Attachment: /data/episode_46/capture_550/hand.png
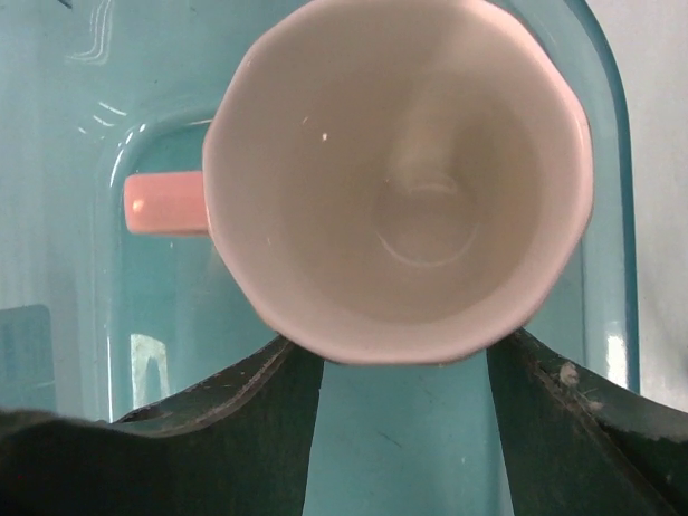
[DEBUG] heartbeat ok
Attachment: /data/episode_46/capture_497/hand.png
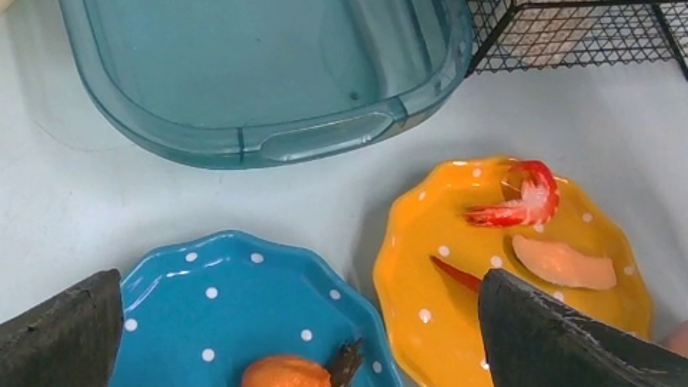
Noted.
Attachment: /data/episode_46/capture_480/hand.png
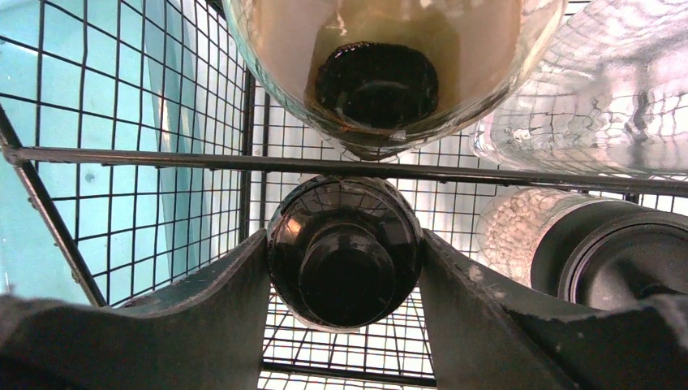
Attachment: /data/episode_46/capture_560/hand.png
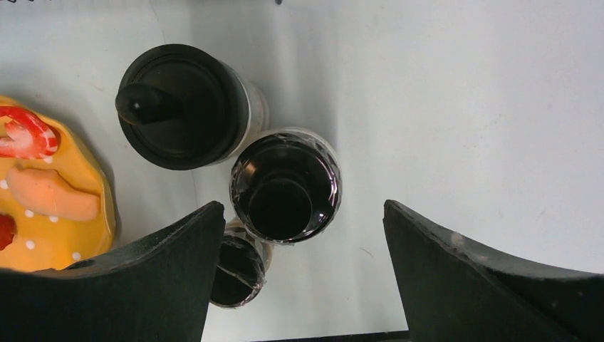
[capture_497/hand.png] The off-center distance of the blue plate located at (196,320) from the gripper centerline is six centimetres to the left.
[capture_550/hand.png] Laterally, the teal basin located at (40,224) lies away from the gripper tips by nineteen centimetres to the left.
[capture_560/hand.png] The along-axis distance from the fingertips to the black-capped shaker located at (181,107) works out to three centimetres.
